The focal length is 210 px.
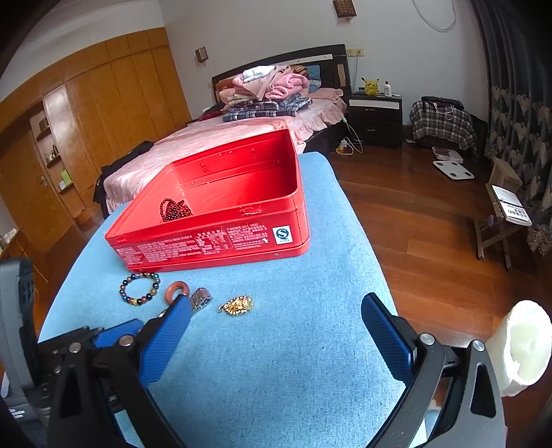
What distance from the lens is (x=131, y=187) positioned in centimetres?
83.4

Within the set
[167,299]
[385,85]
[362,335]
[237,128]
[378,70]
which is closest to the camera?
[362,335]

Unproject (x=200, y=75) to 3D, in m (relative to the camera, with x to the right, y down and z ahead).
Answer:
(-1.175, -2.488, 2.469)

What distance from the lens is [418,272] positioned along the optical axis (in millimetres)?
687

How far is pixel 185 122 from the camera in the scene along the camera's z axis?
3128mm

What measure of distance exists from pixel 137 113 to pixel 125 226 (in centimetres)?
340.0

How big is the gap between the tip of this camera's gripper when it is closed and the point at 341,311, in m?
0.058

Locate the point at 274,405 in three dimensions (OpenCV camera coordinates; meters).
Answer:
(-0.001, 0.113, 0.107)

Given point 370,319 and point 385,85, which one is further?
point 385,85

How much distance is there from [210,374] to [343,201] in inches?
9.55

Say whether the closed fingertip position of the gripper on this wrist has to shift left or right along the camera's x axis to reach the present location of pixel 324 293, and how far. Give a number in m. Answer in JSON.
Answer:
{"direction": "right", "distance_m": 0.039}

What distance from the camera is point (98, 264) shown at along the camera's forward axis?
0.919ft

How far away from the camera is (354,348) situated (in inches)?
4.98

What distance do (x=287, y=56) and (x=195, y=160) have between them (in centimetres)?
233.0

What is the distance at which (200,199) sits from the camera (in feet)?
1.148

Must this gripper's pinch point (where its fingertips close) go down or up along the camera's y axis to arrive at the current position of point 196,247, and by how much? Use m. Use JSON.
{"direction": "up", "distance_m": 0.024}

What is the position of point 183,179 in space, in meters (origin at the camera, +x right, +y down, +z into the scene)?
(-0.187, -0.112, 0.390)

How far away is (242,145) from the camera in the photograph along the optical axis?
34.9 centimetres

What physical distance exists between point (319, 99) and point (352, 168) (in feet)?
2.389

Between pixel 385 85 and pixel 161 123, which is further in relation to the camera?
pixel 161 123

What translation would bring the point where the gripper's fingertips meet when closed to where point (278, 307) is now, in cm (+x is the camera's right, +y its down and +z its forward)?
(0.1, 2.4, 3.9)

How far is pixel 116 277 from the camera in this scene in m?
0.242

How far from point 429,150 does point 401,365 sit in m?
2.128

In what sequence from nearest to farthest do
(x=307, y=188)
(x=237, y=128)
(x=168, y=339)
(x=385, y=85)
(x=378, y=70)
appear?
(x=168, y=339) < (x=307, y=188) < (x=237, y=128) < (x=385, y=85) < (x=378, y=70)

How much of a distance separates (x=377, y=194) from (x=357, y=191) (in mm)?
124

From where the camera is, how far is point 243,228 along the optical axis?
184 mm

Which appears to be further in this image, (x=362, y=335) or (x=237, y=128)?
(x=237, y=128)
